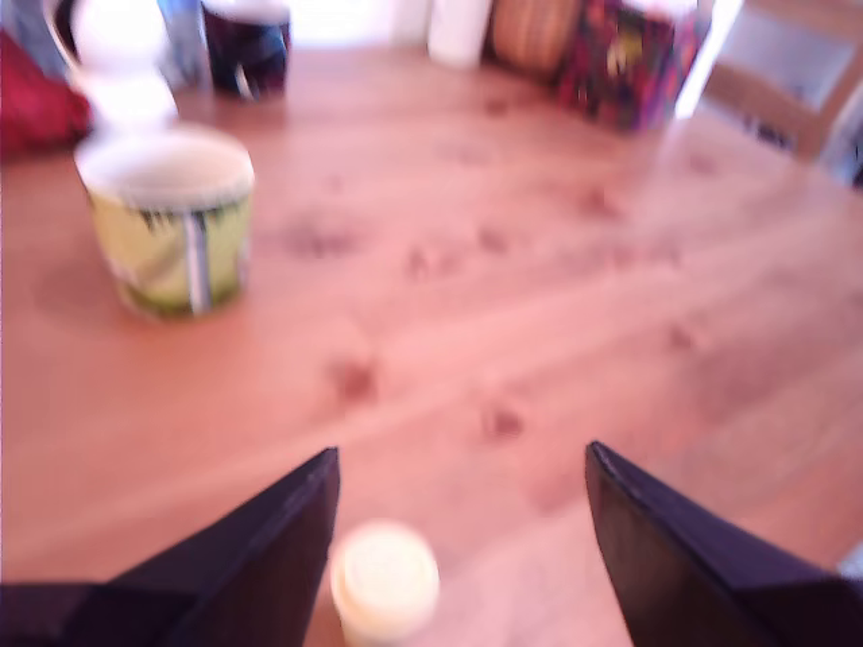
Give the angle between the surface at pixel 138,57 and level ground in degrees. 72
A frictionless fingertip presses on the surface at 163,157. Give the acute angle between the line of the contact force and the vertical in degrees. 75
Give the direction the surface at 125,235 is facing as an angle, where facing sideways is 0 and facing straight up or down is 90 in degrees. 6
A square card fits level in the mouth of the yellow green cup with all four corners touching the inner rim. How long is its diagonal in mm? 76
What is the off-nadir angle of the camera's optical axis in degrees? 51
